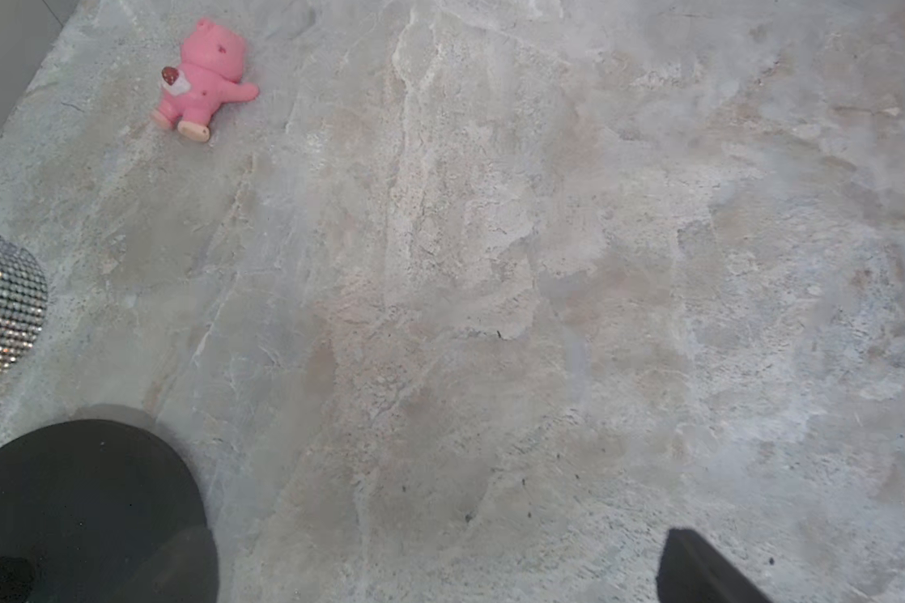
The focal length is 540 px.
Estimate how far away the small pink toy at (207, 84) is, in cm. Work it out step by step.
Physical size ≈ 6.0 cm
Edge pixels: (175, 128), (242, 39)
Size in the image = √((242 - 175)² + (128 - 39)²) = 111 px
Depth = focal length × physical size / size in the image = 540 × 6.0 / 111 = 29.2 cm
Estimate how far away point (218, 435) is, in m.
0.22
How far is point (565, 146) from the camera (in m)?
0.28
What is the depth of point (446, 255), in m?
0.26
